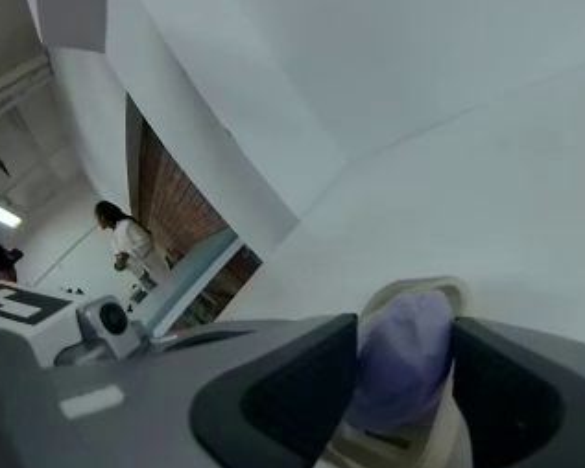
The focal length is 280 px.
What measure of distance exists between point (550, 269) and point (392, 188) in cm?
26.3

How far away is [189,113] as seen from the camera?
1.917ft

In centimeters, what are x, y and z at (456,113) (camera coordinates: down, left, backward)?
(-20.7, -27.1, -38.8)

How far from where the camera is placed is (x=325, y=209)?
0.498 meters

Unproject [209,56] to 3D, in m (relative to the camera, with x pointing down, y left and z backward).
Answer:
(-0.333, 0.185, -0.505)

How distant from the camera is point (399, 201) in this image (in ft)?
1.030

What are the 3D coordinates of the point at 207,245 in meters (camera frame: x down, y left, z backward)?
(0.072, 0.484, -1.692)

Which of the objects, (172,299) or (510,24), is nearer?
(510,24)

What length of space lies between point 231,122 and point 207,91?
75 mm

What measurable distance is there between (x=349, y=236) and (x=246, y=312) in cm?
17.5

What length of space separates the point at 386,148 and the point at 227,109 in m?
0.322

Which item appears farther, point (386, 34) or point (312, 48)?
point (312, 48)

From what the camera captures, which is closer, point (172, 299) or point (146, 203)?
point (172, 299)

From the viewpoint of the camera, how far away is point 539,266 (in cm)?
11.7

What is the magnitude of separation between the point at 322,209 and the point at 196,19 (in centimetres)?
46.6

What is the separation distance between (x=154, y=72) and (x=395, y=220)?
2.048 feet

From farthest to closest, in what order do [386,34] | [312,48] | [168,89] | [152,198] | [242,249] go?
[152,198]
[242,249]
[168,89]
[312,48]
[386,34]

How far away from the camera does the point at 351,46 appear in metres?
0.434

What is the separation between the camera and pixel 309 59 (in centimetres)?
51.7

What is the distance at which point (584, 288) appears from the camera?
8.7 centimetres

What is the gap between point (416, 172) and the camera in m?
0.342

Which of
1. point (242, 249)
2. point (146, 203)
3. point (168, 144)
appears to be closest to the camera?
point (168, 144)

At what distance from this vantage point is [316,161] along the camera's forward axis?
0.593 metres
